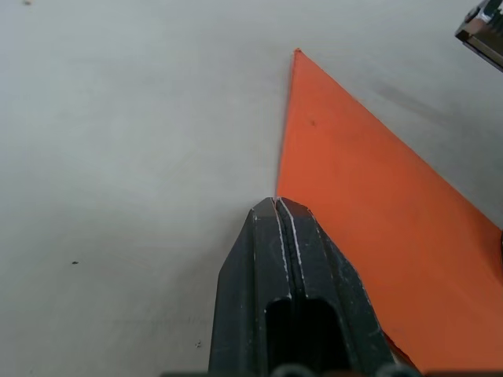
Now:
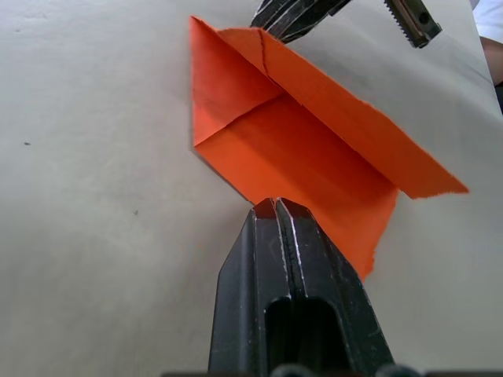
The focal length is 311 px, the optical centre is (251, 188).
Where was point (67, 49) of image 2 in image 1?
[129, 110]
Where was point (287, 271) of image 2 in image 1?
on the gripper
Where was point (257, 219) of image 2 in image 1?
on the gripper
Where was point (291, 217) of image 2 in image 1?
on the gripper
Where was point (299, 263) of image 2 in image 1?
on the gripper
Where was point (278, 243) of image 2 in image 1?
on the gripper
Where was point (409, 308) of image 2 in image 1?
out of view
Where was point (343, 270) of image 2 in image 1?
on the gripper
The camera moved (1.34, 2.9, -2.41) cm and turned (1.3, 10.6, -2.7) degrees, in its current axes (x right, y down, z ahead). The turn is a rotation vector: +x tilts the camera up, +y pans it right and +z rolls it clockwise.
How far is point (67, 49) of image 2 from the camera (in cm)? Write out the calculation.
Same point in image 1: (129, 110)
Lens distortion: small
Without the rotation = (129, 110) rotated by (-1.3, -10.6, 2.7) degrees = (62, 103)
Parallax in y = 103 - 49 = 54 px
Pixels from centre = 103 - 188 = -85 px
Depth = (focal length × move down - pixels from centre × move ahead) / parallax = (311 × 2.9 - (-85) × (-2.41)) / 54 = (901.9 - 204.85) / 54 = 697.05 / 54 = 12.9 cm
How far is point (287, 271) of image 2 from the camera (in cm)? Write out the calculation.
Same point in image 1: it moves with the camera, so can't triangulate
Depth by eye ≈ 6.1 cm
